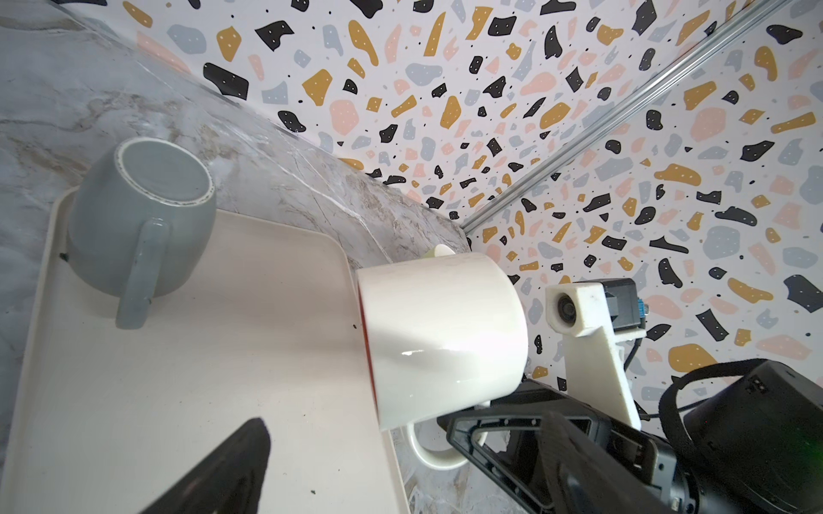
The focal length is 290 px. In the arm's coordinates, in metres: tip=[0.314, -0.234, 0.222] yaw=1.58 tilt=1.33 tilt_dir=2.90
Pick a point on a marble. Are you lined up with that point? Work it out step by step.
Marble: pixel (87, 93)
Spot straight below the gripper: (201, 500)
Offset right in the image ≈ -0.225 m
Offset up in the image ≈ 0.274 m
Image right, in the arm's axes = (cos(yaw), sin(yaw)) = (cos(1.58), sin(1.58)) = (-0.009, 1.000)
Image up, in the arm's axes = (-sin(yaw), cos(yaw)) = (-1.000, -0.009)
Move = offset right × image right + offset up × image up = -0.225 × (-0.009, 1.000) + 0.274 × (-1.000, -0.009) = (-0.272, -0.227) m
Target = tip + move = (0.314, -0.234) + (-0.272, -0.227) = (0.042, -0.461) m
Distance to move = √((-0.272)² + (-0.227)²) = 0.354 m
Lined up (within 0.02 m)? 0.354 ≥ 0.02, so no
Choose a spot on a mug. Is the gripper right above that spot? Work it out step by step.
Mug: pixel (144, 209)
Spot straight below the gripper: (201, 500)
Offset right in the image ≈ -0.114 m
Offset up in the image ≈ 0.116 m
Image right, in the arm's axes = (cos(yaw), sin(yaw)) = (cos(1.58), sin(1.58)) = (-0.009, 1.000)
Image up, in the arm's axes = (-sin(yaw), cos(yaw)) = (-1.000, -0.009)
Move = offset right × image right + offset up × image up = -0.114 × (-0.009, 1.000) + 0.116 × (-1.000, -0.009) = (-0.115, -0.115) m
Target = tip + move = (0.314, -0.234) + (-0.115, -0.115) = (0.199, -0.349) m
Distance to move = √((-0.115)² + (-0.115)²) = 0.163 m
Lined up (within 0.02 m)? 0.163 ≥ 0.02, so no
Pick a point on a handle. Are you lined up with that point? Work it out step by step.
Handle: pixel (152, 240)
Spot straight below the gripper: (201, 500)
Offset right in the image ≈ -0.103 m
Offset up in the image ≈ 0.108 m
Image right, in the arm's axes = (cos(yaw), sin(yaw)) = (cos(1.58), sin(1.58)) = (-0.009, 1.000)
Image up, in the arm's axes = (-sin(yaw), cos(yaw)) = (-1.000, -0.009)
Move = offset right × image right + offset up × image up = -0.103 × (-0.009, 1.000) + 0.108 × (-1.000, -0.009) = (-0.107, -0.104) m
Target = tip + move = (0.314, -0.234) + (-0.107, -0.104) = (0.207, -0.338) m
Distance to move = √((-0.107)² + (-0.104)²) = 0.149 m
Lined up (within 0.02 m)? 0.149 ≥ 0.02, so no
